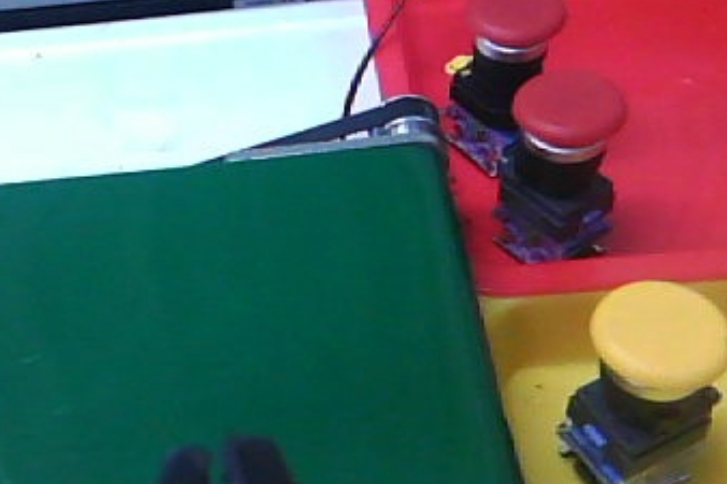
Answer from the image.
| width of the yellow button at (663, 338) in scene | 1.4 inches. |
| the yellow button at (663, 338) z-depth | 11.7 inches. |
